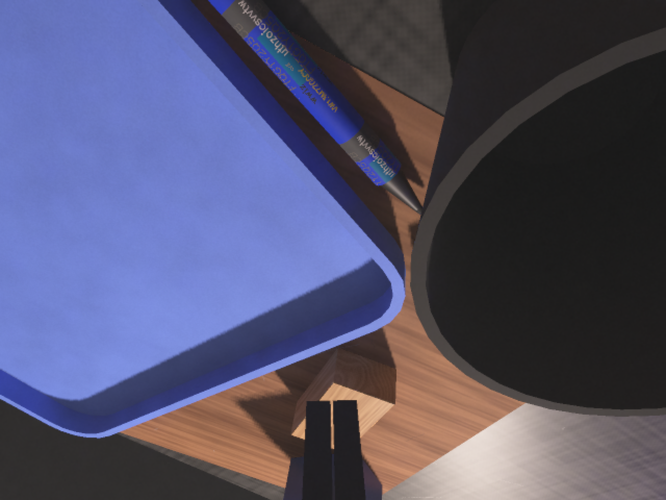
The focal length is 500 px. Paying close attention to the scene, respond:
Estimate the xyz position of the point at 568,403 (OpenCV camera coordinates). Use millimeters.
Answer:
(56, 36, 117)

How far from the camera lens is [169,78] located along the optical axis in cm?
16.9

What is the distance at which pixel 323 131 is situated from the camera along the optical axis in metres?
0.179

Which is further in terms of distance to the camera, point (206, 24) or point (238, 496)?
point (238, 496)

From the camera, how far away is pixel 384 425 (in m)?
0.305

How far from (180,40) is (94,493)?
2765 millimetres

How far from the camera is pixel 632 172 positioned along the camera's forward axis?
0.153m

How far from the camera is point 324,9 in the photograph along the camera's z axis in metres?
0.152

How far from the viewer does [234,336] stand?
0.851ft

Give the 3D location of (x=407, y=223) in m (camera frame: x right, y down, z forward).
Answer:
(0.030, -0.011, 0.201)

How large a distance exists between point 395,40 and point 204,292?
5.72 inches

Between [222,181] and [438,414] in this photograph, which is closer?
[222,181]

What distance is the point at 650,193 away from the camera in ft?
0.476

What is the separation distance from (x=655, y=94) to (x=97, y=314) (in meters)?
0.261

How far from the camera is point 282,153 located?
16.8 cm

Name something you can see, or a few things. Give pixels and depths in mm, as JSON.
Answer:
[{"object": "marker", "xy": [317, 94], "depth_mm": 158}, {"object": "block", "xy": [350, 384], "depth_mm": 246}, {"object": "cup", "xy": [553, 208], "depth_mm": 158}, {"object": "tray", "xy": [162, 220], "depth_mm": 212}]

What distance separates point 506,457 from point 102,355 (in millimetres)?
254

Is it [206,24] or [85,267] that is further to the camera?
[85,267]
